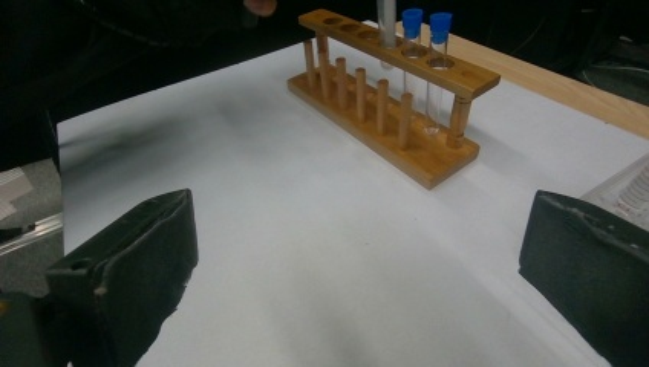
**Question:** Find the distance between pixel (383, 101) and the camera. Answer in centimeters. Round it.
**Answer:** 30 centimeters.

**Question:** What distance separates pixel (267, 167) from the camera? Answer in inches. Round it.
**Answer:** 13 inches.

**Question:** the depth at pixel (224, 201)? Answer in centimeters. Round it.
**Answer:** 31 centimeters.

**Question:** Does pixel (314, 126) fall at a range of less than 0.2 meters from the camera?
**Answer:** No.

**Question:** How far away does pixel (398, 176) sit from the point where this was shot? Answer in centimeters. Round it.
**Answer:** 31 centimeters.

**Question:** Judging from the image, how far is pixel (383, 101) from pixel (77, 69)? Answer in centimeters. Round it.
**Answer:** 28 centimeters.

